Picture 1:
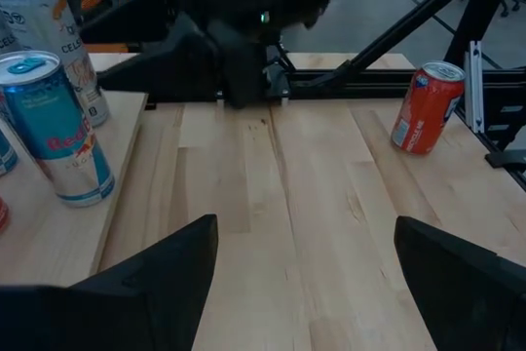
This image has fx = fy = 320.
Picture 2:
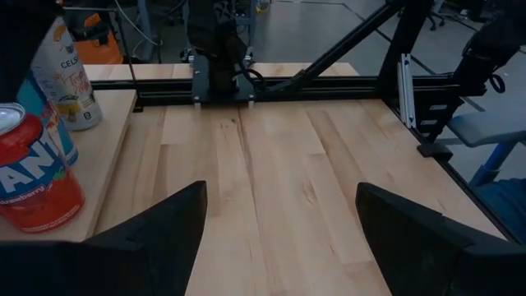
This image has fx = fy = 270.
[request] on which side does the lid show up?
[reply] Left
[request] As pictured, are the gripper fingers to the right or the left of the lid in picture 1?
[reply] Left
